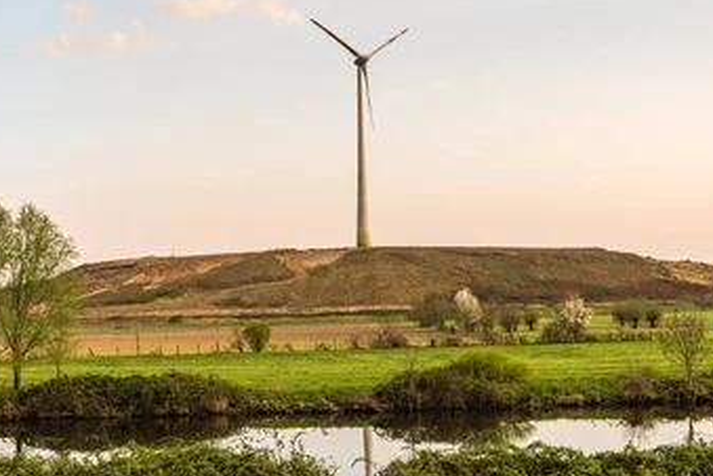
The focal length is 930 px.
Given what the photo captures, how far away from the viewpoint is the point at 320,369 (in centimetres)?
5305

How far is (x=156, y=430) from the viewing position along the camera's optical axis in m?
40.8

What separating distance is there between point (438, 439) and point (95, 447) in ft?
45.3

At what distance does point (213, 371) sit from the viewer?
5343cm

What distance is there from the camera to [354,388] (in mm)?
46020

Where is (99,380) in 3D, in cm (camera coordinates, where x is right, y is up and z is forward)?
(-1278, -710, 4615)

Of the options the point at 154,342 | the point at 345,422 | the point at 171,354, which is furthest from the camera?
the point at 154,342

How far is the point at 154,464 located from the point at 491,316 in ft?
192

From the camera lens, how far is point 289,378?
49.6 metres

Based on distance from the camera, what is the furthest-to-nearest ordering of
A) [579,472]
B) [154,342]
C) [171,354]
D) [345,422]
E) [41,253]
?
[154,342], [171,354], [41,253], [345,422], [579,472]

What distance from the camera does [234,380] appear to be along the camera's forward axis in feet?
163

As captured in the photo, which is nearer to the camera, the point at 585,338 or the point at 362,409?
the point at 362,409

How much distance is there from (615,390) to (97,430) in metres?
24.7

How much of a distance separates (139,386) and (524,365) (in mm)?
19626

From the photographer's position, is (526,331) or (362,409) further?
(526,331)

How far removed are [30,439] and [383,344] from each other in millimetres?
31766

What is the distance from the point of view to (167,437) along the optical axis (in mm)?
37413

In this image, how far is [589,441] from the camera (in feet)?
113

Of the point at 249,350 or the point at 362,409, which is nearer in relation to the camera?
the point at 362,409

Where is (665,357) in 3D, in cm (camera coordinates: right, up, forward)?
(1783, -687, 5326)

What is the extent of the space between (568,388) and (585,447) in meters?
13.0

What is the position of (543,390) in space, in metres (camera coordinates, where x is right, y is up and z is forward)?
(9.25, -7.55, 45.57)

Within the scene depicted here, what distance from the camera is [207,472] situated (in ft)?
60.2
